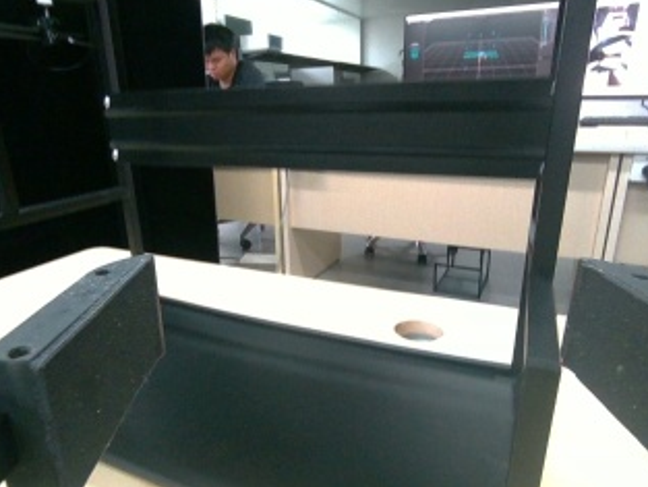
I'm wondering how far the point at (32, 454) is from the point at (253, 123). Give it in cm. Number only.
Answer: 31
Depth reading at the point at (9, 42), in cm? Number only.
Answer: 124
What's the 3D distance the point at (9, 42) to the point at (502, 210), in cm? Number only.
Answer: 149
Estimate how far the point at (19, 144) lies from the point at (25, 177) in the physical scene. Give it in cm. Number only.
Answer: 10
